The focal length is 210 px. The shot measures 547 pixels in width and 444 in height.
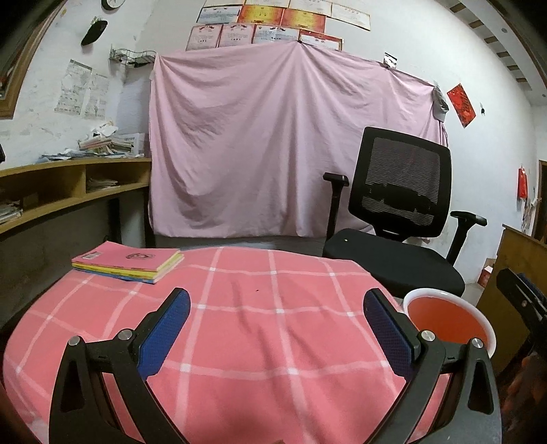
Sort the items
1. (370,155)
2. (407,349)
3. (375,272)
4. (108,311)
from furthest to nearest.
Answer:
(370,155) > (375,272) > (108,311) > (407,349)

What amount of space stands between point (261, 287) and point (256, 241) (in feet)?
2.835

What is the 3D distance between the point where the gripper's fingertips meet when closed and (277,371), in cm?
10.9

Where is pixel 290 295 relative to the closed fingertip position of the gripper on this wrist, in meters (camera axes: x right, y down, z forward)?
(0.024, 0.063, 0.171)

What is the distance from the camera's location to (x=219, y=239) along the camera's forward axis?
116.3 centimetres

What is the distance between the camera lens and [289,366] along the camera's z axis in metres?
0.177

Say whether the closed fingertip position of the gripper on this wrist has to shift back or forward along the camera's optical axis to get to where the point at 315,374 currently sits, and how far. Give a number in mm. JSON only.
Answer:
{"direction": "forward", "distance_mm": 37}

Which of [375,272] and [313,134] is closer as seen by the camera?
[375,272]

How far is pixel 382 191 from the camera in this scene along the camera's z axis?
0.822 m

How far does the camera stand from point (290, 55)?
2.869ft

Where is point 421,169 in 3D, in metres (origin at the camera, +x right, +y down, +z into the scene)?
(0.648, -0.270, 0.736)

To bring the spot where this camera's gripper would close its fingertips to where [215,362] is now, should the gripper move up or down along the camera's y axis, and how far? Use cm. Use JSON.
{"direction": "down", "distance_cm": 9.7}

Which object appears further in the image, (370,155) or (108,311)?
(370,155)

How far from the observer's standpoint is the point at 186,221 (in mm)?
1094

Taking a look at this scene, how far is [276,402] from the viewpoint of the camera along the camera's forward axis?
0.138 metres

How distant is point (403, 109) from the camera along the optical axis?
3.206 feet

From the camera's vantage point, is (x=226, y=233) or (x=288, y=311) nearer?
(x=288, y=311)

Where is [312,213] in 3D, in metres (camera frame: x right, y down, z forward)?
(0.198, -0.087, 1.093)

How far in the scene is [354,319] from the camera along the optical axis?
26.0 centimetres

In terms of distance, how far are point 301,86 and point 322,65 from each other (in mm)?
211

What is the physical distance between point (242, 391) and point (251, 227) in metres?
1.005

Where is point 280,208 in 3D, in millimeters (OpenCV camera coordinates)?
(29, -113, 1091)

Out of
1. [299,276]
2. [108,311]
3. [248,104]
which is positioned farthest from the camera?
[248,104]

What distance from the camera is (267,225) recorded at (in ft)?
3.708

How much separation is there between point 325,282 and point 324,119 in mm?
955

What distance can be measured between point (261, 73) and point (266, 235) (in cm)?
91.0

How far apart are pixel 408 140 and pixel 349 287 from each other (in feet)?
2.729
